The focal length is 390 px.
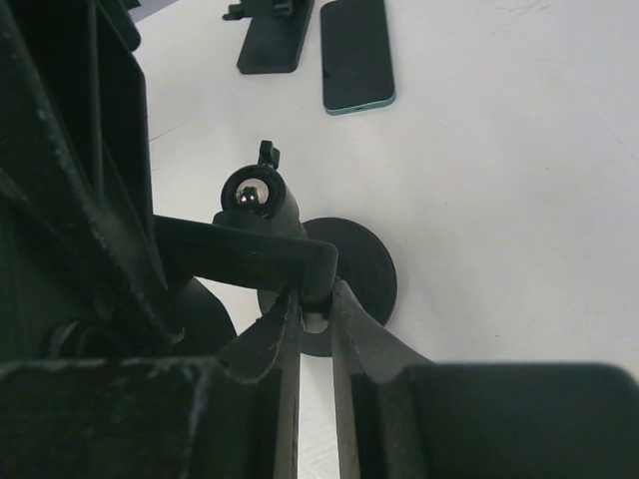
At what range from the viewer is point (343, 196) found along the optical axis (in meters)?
0.345

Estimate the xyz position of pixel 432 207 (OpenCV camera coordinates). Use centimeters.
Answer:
(9.2, -3.1, 32.1)

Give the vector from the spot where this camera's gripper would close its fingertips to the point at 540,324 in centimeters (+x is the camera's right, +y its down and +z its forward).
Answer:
(15.5, 3.8, 12.1)

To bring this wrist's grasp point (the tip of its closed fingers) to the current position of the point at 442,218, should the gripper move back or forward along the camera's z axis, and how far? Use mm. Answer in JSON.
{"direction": "forward", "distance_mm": 166}

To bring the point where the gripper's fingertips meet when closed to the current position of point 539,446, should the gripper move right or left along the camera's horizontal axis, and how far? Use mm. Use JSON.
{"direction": "right", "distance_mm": 18}

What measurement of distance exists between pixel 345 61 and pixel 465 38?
0.117 m

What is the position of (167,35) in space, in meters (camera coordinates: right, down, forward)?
(-0.196, -0.268, 0.493)

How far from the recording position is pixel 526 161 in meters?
0.315

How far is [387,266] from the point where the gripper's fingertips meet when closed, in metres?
0.164

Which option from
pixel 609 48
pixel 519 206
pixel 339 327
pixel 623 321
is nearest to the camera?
pixel 339 327

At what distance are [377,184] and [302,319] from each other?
228 mm

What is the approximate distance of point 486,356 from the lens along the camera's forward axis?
10.68 inches

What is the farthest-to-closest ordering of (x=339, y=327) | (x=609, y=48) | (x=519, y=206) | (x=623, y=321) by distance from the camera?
(x=609, y=48) → (x=519, y=206) → (x=623, y=321) → (x=339, y=327)

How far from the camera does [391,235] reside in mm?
321

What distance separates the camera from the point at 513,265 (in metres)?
0.288

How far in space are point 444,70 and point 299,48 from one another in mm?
156

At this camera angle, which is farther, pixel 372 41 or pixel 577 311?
pixel 372 41

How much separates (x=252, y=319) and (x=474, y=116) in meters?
0.262

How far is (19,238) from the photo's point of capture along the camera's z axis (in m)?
0.067

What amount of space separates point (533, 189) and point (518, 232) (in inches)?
1.54

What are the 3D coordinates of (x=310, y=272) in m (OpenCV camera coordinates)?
(-0.004, 0.009, 0.129)

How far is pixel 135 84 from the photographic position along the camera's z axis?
0.107 meters

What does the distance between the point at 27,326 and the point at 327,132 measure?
337 mm

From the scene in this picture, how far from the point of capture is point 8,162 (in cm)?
6.4

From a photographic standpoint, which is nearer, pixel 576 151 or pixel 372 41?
pixel 576 151

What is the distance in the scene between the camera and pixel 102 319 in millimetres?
82
